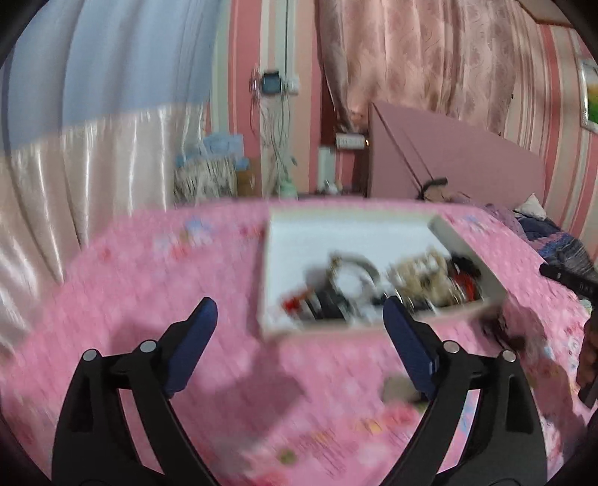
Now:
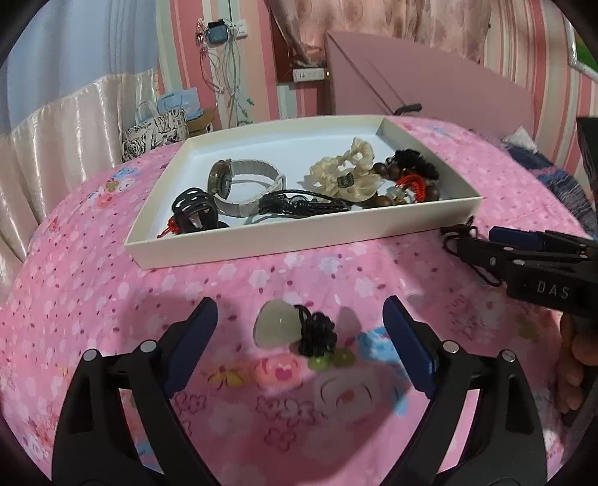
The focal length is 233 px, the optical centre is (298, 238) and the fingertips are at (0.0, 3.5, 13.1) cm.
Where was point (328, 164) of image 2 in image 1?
[410, 266]
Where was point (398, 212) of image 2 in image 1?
[460, 310]
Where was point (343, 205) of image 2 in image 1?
[422, 300]
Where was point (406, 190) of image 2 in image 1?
[461, 288]
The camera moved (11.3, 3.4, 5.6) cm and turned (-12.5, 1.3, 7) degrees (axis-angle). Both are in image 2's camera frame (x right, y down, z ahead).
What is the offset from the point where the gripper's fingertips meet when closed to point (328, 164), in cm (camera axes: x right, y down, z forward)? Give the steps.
In image 1: (410, 266)
Lens distortion: too large to triangulate
Estimated depth: about 23.1 cm
Right of the camera: about 3.1 cm
Down from the camera: about -7.6 cm
Offset = (right, down, depth) - fingertips = (3.1, -7.6, 23.1) - (0.0, 3.5, 13.1) = (3.1, -11.1, 10.0) cm
Between the fingers? no
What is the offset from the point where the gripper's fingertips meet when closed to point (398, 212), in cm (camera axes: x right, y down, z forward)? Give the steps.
In image 1: (460, 310)
Lens distortion: too large to triangulate
Estimated depth: about 16.5 cm
Right of the camera: about 7.6 cm
Down from the camera: about -2.0 cm
Offset = (right, down, depth) - fingertips = (7.6, -2.0, 16.5) - (0.0, 3.5, 13.1) = (7.6, -5.5, 3.4) cm
Between the fingers? no
